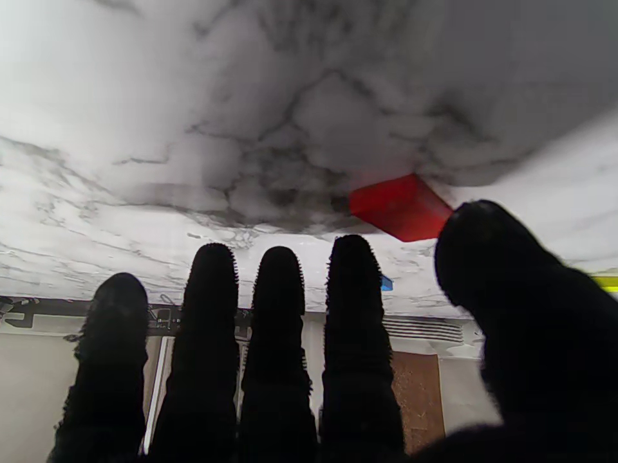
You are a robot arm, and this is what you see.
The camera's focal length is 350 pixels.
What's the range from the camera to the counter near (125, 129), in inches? Estimated at 3in.
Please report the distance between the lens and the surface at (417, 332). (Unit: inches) I'd say 27in.
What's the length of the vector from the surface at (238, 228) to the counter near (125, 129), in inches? Roughly 3in.
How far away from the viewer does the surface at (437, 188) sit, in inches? 4in or so.
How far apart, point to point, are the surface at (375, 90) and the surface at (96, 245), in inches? It comes to 7in.
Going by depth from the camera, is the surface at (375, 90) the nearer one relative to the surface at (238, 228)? yes
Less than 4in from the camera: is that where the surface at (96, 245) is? no
